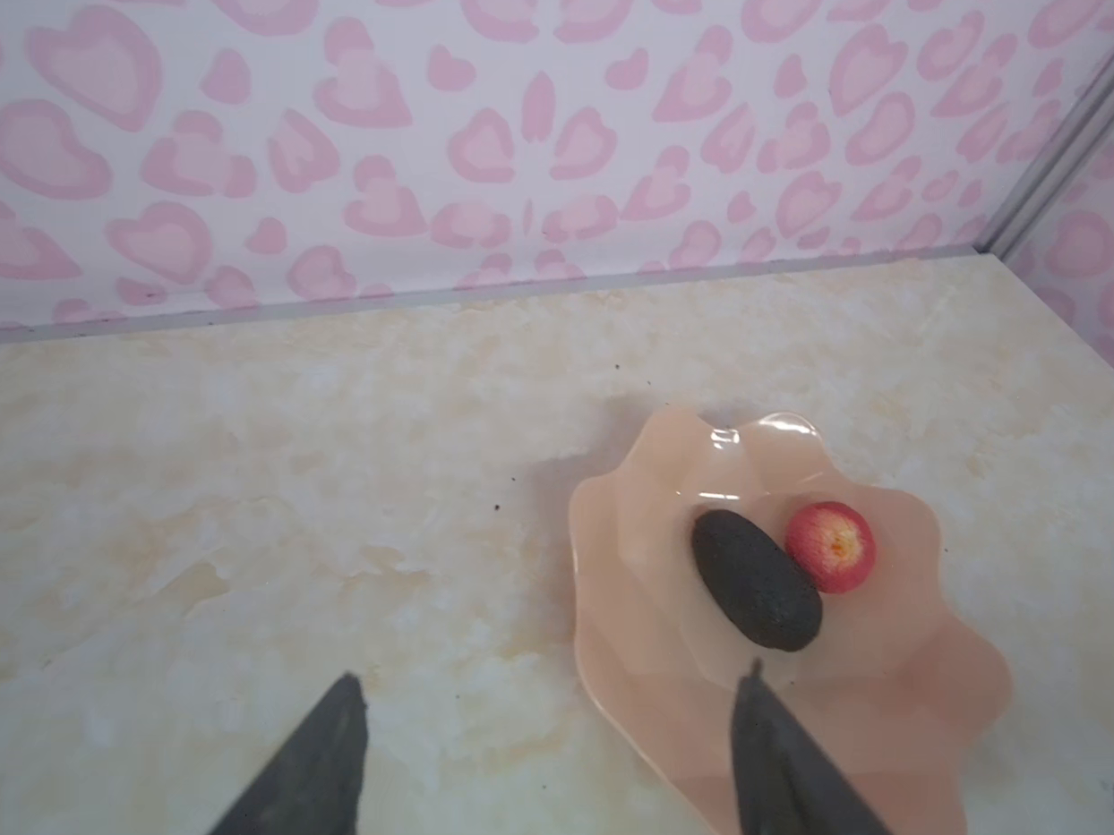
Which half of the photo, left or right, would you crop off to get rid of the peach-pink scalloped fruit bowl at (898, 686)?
right

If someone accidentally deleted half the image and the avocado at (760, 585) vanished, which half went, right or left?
right

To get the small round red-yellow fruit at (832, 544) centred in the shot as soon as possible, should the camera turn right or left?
right

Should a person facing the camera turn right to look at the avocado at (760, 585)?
no

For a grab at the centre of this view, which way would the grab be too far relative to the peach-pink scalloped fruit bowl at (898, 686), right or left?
left

